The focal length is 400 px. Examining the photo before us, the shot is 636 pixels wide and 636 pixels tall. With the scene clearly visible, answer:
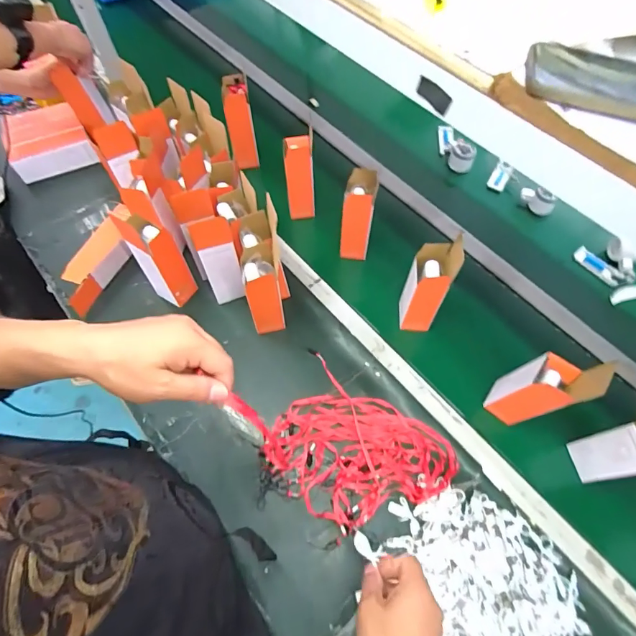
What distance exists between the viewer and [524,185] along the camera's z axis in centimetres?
95.0

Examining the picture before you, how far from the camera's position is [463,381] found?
78.8 centimetres

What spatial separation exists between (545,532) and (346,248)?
62.9cm

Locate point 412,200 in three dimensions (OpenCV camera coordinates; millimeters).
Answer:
(242, -299, 993)

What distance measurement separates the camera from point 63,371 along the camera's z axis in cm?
34.4

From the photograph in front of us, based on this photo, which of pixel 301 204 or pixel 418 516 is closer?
pixel 418 516

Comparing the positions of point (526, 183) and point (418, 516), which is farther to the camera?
point (526, 183)

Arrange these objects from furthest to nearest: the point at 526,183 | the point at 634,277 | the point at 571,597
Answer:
the point at 526,183
the point at 634,277
the point at 571,597

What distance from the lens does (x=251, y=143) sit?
979 millimetres

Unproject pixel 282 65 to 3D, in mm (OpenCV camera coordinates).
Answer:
(-146, -1058, 1650)

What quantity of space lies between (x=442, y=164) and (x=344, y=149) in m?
0.271

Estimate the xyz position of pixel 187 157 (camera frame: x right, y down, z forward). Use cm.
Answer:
(-25.3, -31.7, 79.0)

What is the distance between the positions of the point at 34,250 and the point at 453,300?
915 mm

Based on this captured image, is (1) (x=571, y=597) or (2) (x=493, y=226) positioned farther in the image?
(2) (x=493, y=226)

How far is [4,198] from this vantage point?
96.2 cm

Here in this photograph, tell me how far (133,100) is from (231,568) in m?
0.954

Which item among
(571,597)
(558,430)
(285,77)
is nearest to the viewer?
(571,597)

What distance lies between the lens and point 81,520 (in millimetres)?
291

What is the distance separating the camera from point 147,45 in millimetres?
1489

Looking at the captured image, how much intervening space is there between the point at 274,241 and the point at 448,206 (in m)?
0.634

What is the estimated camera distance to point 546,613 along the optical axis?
0.566m

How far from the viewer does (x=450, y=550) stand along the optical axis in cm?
61.0

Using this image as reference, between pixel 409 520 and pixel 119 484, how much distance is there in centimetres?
48.0
